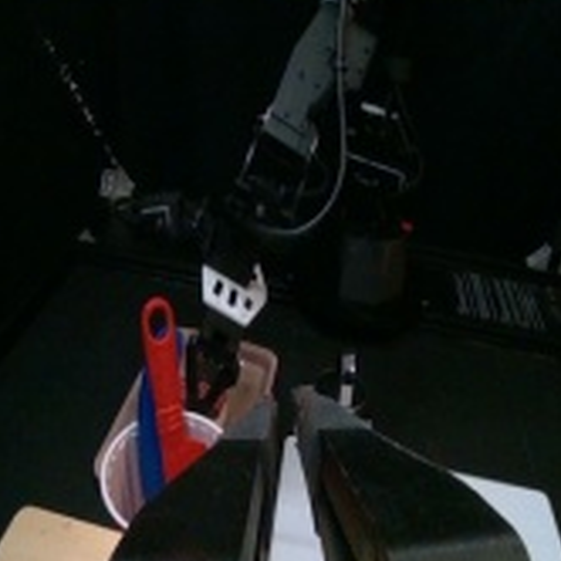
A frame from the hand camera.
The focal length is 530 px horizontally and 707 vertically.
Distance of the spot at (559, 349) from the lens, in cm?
The spot at (559, 349) sits about 71.2 cm away.
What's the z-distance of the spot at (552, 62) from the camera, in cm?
Depth: 74.9 cm.
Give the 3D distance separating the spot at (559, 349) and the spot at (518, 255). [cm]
It comes to 16.6 cm.
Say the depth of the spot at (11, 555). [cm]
Approximately 30.2 cm.
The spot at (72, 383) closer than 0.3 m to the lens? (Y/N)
N
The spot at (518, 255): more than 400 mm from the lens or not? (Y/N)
Y
